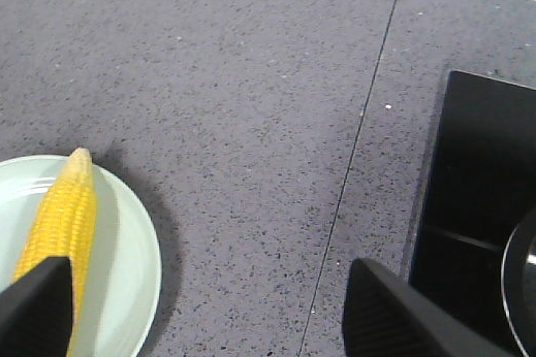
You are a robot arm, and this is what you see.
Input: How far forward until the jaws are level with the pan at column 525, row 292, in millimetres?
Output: 193 millimetres
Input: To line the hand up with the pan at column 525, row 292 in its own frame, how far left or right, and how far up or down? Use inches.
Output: 8.4 inches right / 5.4 inches down
